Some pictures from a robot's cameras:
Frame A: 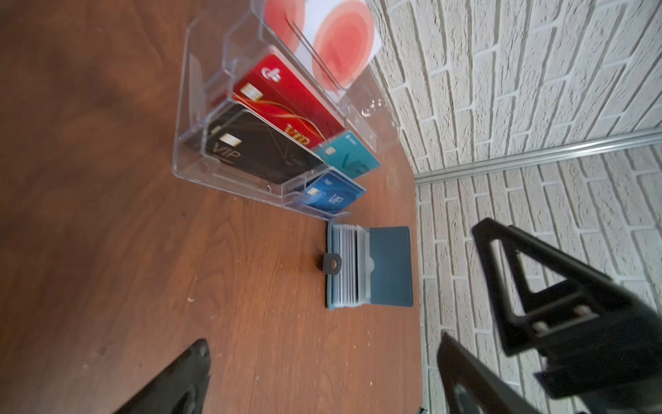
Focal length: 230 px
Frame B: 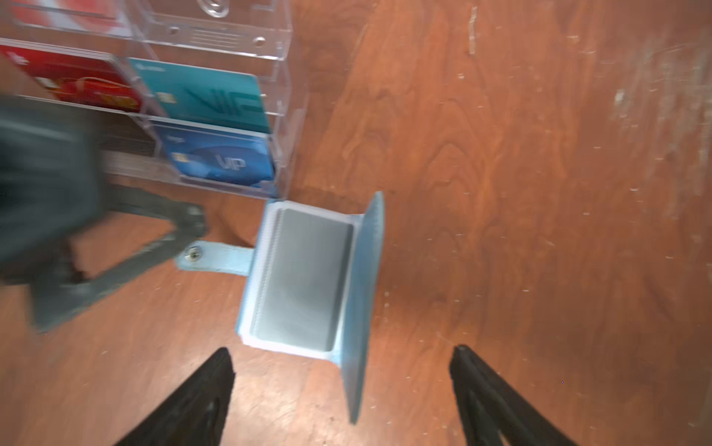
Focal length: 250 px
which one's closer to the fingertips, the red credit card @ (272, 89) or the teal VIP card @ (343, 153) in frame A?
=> red credit card
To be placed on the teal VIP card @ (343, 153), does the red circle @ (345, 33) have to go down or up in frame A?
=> down
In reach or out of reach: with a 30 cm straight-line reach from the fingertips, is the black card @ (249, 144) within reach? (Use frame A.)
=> Yes
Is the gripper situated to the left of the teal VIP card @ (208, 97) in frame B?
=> No
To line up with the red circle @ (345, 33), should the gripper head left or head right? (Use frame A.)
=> right
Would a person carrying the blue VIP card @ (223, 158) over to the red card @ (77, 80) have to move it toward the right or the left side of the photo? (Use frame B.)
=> left
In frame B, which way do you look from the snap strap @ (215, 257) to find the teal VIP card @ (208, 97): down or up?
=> up
